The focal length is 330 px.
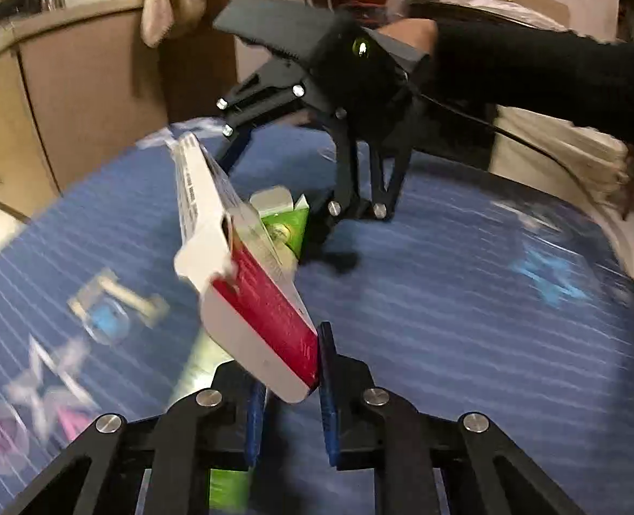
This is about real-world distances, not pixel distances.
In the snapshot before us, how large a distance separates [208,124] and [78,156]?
652 mm

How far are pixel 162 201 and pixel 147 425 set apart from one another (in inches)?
9.70

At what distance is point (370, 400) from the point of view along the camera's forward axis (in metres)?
0.074

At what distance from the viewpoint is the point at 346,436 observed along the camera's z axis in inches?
2.63

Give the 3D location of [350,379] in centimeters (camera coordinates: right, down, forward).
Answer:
(0.9, 3.3, 8.7)

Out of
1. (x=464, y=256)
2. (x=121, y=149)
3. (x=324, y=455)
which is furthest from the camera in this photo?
(x=121, y=149)

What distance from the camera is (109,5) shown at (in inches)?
23.83

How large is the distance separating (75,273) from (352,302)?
20.1cm

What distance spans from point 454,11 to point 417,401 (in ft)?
3.580

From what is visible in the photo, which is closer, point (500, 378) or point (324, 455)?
point (324, 455)

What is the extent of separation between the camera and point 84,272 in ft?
0.662

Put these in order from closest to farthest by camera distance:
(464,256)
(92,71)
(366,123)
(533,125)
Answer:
1. (366,123)
2. (464,256)
3. (533,125)
4. (92,71)

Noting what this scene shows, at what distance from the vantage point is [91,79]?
692 mm

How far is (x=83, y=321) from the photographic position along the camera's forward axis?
171mm

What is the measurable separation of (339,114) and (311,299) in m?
0.114

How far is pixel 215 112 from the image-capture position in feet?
3.375

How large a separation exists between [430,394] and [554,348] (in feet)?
0.321

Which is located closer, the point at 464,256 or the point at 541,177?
the point at 464,256

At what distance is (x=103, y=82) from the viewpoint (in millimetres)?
737

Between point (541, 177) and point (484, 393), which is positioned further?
point (541, 177)

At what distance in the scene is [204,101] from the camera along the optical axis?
3.287 feet

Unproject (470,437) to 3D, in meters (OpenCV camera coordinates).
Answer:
(0.034, 0.039, 0.059)

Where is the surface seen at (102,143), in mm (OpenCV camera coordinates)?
(-654, -348, 819)
